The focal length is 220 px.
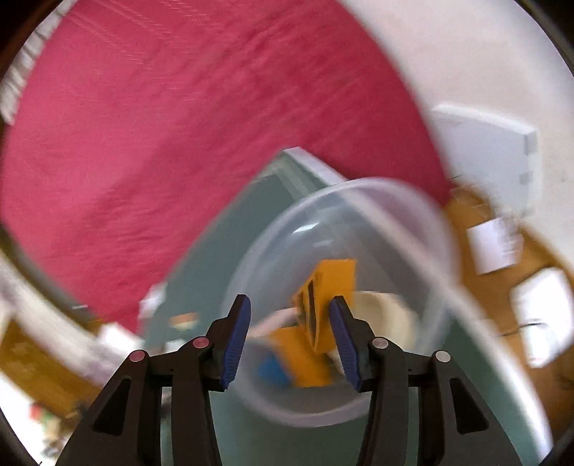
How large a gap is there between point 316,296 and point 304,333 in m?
0.040

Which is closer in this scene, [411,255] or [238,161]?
[411,255]

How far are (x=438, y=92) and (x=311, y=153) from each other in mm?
494

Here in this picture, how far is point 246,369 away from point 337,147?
63.5 centimetres

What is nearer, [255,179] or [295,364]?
[295,364]

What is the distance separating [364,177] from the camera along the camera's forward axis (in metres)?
0.687

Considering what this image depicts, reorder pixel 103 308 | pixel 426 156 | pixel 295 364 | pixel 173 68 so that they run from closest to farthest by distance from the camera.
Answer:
pixel 295 364, pixel 173 68, pixel 426 156, pixel 103 308

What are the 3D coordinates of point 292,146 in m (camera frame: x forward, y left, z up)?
(0.604, -0.015, 0.283)

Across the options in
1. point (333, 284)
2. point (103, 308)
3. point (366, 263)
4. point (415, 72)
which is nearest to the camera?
point (333, 284)

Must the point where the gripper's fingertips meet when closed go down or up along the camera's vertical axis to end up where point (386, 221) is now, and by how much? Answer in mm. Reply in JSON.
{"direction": "up", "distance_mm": 57}

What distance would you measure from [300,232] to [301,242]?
0.011 metres

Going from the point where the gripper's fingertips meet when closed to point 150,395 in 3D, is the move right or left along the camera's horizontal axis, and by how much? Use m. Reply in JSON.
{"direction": "left", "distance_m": 0.047}

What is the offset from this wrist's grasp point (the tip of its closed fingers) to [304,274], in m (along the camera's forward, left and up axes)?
(0.102, -0.017, 0.004)

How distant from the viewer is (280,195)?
0.397 meters

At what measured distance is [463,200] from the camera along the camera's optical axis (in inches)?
31.28

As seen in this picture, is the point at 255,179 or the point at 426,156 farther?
the point at 426,156

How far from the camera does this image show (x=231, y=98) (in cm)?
50.5

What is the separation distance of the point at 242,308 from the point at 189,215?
63.6 centimetres

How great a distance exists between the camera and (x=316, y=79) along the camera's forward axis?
50.6cm

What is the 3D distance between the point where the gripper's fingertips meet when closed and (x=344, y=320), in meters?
0.043

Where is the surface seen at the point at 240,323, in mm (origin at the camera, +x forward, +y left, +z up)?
(97, 22, -38)

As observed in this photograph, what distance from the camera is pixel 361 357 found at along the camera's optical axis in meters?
0.071

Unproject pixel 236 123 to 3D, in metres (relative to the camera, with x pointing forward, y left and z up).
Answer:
(0.546, 0.143, 0.335)

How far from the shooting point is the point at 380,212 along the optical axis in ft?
0.645

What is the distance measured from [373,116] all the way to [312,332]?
692mm

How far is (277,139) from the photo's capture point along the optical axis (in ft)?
1.933

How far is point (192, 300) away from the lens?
412 mm
